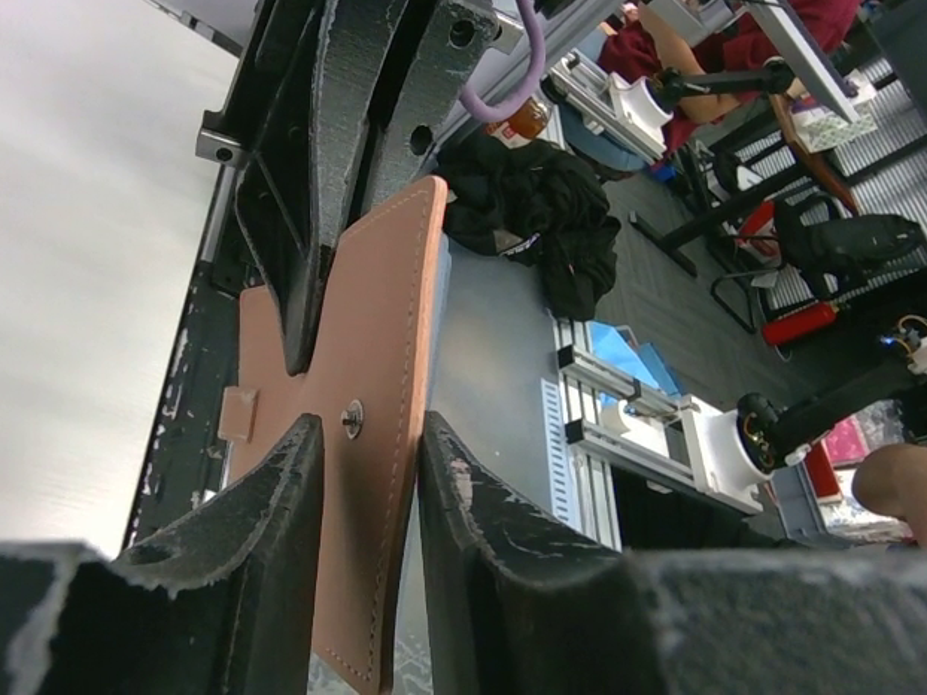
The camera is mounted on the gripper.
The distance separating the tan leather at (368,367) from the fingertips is 1.3 centimetres.
